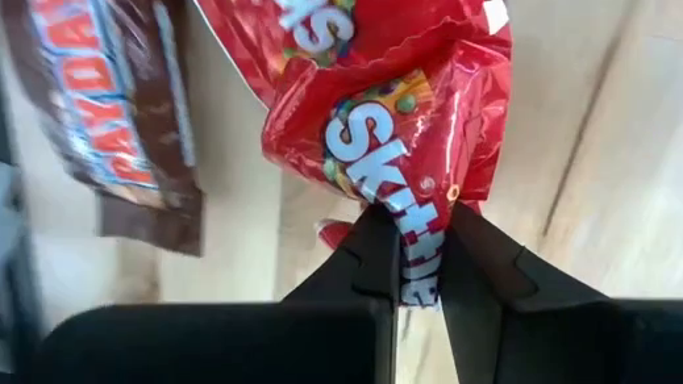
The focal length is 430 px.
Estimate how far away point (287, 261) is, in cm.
14.3
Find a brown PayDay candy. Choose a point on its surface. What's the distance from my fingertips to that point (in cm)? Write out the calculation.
Where the fingertips would meet: at (428, 219), depth ≈ 10.9 cm
Brown PayDay candy: at (100, 95), depth ≈ 10.7 cm
Ahead = object depth - fingertip depth = 10.7 - 10.9 = -0.2 cm
Right of the fingertips ≈ -8.3 cm
Down from the fingertips ≈ -3.1 cm
Straight-line distance = sqrt(ahead^2 + right^2 + down^2) = sqrt((-0.2)^2 + (-8.3)^2 + (-3.1)^2) = 8.9 cm
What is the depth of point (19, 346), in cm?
17.3
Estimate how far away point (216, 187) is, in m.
0.138
